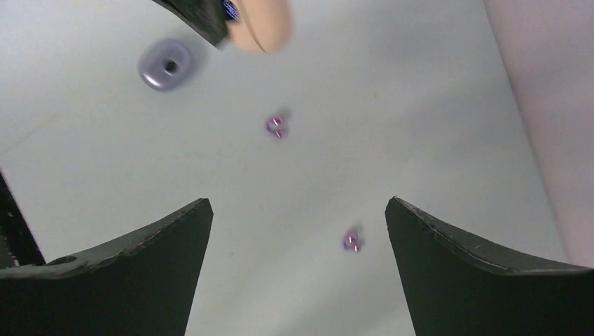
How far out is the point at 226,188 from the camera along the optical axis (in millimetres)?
381

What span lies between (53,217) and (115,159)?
0.295 ft

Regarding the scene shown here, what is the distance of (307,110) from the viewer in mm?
410

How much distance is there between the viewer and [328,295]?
16.29 inches

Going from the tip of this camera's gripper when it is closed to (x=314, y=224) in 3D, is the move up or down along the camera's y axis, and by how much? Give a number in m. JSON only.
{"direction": "down", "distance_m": 0.058}

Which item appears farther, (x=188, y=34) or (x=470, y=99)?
(x=470, y=99)

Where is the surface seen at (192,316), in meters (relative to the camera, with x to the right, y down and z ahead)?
(-0.132, 0.181, 0.369)

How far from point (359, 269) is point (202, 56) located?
354 millimetres

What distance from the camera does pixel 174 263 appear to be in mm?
105

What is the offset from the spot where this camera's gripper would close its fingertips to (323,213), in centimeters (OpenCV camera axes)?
(3.3, 4.4, 26.4)

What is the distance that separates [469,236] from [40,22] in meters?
0.455

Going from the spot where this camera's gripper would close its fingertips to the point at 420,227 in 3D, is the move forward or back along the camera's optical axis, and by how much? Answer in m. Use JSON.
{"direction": "back", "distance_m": 0.042}

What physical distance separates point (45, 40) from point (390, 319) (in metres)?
0.562

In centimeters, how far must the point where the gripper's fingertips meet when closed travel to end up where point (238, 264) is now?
26.8

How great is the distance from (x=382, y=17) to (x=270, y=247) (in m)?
0.367

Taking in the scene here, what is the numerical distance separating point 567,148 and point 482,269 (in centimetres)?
55.4

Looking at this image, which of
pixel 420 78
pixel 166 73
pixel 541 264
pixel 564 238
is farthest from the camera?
pixel 564 238

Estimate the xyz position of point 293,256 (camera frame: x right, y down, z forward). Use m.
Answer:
(-0.009, 0.116, 0.402)

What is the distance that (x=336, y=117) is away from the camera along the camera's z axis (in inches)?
16.55

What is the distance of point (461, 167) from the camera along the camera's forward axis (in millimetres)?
474

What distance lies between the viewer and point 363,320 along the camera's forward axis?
427 millimetres

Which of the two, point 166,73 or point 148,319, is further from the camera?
point 166,73

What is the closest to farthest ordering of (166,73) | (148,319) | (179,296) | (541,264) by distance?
(541,264) → (148,319) → (179,296) → (166,73)

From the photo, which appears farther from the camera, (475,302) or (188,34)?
(188,34)

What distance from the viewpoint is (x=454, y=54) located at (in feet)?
1.554

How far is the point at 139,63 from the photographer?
356 millimetres

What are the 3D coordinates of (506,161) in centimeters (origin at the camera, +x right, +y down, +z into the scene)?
(34.5, -1.3, 49.8)
